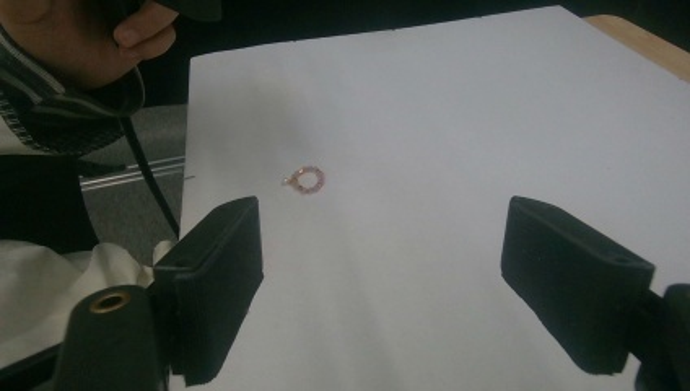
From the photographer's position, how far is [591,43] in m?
0.429

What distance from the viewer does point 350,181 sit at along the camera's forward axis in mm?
281

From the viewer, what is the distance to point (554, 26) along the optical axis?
46.4 cm

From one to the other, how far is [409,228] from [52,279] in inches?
10.58

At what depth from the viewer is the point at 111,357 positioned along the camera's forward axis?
0.159ft

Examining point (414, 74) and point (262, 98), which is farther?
point (414, 74)

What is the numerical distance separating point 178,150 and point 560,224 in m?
1.448

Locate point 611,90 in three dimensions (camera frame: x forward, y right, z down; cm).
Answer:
(36.1, 27.4, -10.8)

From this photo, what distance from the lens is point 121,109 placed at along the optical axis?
11.04 inches

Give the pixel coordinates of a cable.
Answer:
(135, 149)

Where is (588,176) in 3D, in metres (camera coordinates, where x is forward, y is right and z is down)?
(0.280, 0.194, -0.015)

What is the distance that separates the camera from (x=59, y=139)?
0.896ft

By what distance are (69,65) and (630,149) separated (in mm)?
437

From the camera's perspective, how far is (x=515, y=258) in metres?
0.092

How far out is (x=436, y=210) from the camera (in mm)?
260

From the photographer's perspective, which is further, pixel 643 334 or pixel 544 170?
pixel 544 170

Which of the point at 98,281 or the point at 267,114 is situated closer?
the point at 98,281

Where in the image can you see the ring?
(306, 181)

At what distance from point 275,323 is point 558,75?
385 mm
